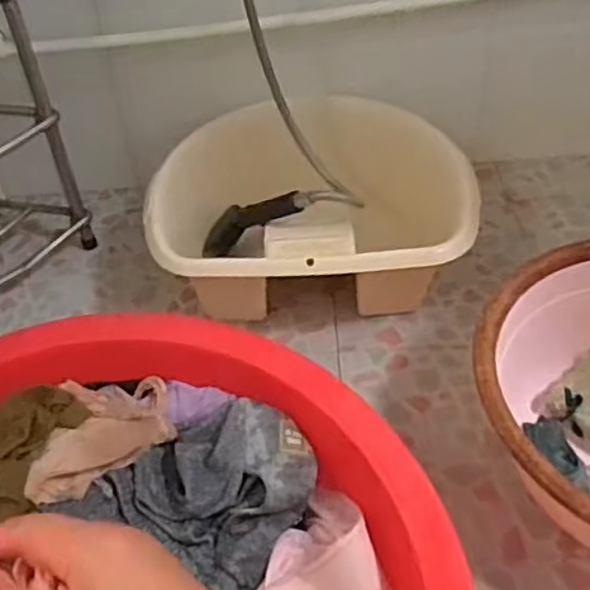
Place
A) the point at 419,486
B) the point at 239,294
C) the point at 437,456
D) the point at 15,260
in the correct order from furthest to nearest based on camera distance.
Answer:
1. the point at 15,260
2. the point at 239,294
3. the point at 437,456
4. the point at 419,486

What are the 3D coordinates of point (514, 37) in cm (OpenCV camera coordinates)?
(32.2, -38.4, 112.2)

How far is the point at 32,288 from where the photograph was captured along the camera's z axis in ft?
3.668

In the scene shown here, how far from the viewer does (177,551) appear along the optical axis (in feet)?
2.327

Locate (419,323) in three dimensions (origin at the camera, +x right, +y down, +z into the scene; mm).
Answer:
(169, 39, 1032)

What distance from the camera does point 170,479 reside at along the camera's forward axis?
759 mm

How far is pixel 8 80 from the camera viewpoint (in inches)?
43.22

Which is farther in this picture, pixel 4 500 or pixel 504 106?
pixel 504 106

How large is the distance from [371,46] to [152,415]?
680 mm

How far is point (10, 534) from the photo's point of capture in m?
0.302

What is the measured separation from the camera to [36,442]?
74.6cm

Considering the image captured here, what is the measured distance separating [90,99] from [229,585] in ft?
2.562

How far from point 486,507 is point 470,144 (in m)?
0.641

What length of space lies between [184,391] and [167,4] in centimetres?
59.7

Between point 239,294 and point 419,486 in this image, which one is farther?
point 239,294

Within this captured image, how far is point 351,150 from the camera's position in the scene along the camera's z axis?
1.138 m

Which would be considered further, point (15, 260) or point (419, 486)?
point (15, 260)

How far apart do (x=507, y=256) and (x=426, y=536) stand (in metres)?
0.549

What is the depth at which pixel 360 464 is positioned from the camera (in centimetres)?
72.3

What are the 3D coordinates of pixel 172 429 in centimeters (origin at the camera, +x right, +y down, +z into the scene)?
(-13.5, 14.8, 78.7)

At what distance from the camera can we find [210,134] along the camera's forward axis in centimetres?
102.8

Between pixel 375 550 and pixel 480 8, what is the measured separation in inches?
31.24

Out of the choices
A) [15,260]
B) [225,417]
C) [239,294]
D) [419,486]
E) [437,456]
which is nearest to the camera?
[419,486]
